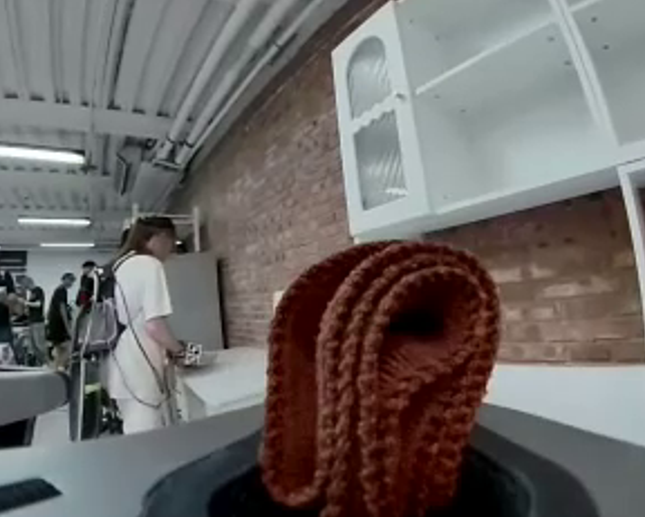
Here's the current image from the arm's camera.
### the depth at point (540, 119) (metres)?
0.73m

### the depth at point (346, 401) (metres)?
0.06m

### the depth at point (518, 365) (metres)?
0.85m

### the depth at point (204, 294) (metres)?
2.85m

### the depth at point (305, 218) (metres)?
1.84m

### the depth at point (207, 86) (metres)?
2.31m

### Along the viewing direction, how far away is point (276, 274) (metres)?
2.13m

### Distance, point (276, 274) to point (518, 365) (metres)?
1.54m

